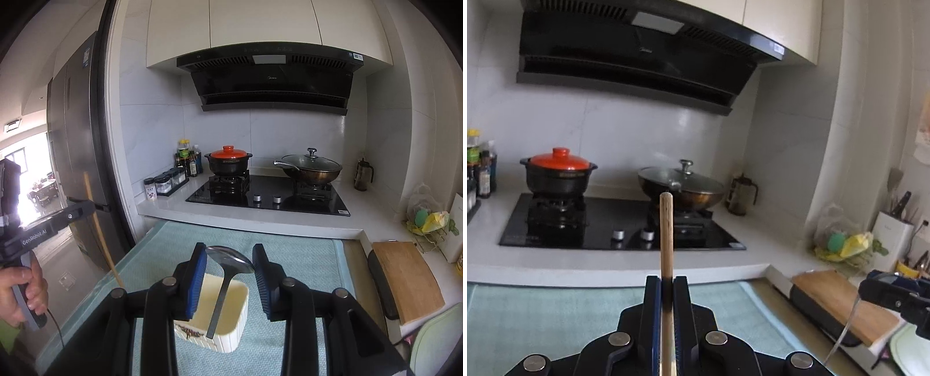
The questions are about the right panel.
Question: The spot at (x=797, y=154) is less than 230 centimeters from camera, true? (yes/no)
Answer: yes

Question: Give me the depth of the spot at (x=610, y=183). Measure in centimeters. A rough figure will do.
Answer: 113 centimeters

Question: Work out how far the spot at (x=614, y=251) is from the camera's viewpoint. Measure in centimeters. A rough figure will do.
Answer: 68 centimeters

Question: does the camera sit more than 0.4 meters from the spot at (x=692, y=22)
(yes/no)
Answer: yes

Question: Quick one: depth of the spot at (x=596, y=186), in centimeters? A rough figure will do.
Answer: 110 centimeters

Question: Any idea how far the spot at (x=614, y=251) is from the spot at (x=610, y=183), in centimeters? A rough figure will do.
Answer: 51 centimeters

